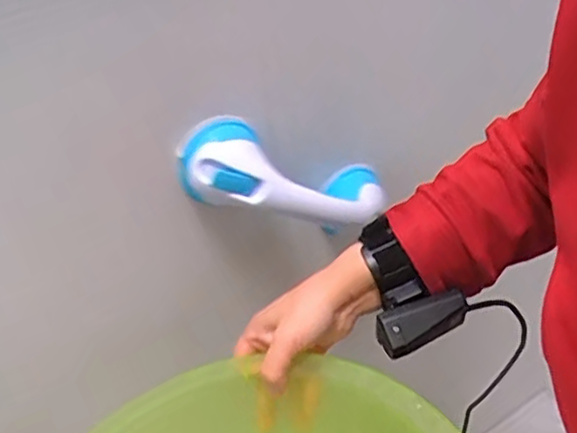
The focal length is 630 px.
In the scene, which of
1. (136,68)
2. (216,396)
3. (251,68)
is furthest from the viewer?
(251,68)

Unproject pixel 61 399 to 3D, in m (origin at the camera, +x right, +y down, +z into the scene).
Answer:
(-0.298, 0.240, 0.829)

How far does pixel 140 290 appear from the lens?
2.614 ft

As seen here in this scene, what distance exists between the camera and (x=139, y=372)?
2.913 ft

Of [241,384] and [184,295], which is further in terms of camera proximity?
[184,295]

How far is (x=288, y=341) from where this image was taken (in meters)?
0.469

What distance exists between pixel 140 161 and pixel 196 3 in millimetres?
167

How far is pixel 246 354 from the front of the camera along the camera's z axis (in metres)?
0.506

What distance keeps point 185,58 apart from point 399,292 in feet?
0.863

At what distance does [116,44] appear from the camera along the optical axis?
0.406 m

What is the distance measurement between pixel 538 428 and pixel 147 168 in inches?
19.18

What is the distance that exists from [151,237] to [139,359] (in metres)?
0.224

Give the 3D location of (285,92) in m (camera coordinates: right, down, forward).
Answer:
(-0.003, -0.133, 0.676)

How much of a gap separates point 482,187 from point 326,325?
157mm

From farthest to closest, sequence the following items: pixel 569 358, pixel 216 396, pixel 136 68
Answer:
pixel 216 396
pixel 136 68
pixel 569 358

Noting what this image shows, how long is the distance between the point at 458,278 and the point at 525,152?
0.353ft

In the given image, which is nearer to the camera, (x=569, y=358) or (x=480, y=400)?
(x=569, y=358)

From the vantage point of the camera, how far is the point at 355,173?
73.4 cm

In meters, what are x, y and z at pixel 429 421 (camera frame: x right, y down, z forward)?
(0.094, 0.135, 0.417)

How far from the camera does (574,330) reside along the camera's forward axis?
12.76 inches

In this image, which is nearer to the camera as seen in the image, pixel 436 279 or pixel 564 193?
pixel 564 193

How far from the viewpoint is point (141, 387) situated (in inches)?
35.56

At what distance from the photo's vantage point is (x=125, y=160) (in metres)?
0.578
